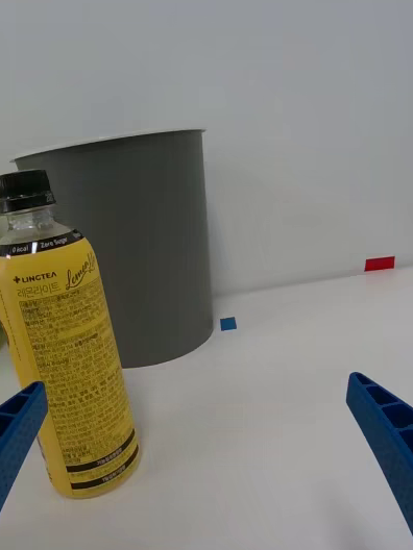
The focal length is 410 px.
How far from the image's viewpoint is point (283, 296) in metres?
0.568

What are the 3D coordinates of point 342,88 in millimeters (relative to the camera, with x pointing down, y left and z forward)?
(-244, -177, 530)

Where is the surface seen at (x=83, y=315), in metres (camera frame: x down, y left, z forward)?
(0.023, 0.071, 0.236)

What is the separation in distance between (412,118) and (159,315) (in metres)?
0.431

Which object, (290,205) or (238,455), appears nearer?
(238,455)

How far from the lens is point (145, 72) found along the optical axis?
0.508 meters

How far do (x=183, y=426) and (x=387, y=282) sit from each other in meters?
0.374

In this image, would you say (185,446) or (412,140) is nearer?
(185,446)

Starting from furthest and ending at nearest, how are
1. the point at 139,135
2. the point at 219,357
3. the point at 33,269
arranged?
the point at 219,357, the point at 139,135, the point at 33,269

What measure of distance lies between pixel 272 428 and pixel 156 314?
0.535 feet

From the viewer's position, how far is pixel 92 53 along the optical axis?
1.629ft

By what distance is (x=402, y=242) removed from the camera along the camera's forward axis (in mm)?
603

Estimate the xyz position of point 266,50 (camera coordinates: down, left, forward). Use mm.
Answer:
(-283, -75, 509)

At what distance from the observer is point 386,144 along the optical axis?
1.826 ft

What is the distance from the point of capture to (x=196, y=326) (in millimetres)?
449

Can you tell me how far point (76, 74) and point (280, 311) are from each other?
15.44 inches

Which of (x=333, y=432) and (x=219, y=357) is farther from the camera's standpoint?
(x=219, y=357)

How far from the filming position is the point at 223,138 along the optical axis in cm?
54.0

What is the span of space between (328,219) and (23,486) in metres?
0.484

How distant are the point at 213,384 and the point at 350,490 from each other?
0.158m

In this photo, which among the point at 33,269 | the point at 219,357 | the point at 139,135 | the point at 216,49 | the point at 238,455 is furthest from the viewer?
the point at 216,49

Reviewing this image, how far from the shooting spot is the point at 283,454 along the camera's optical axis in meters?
0.280

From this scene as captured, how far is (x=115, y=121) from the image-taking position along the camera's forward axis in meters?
0.524
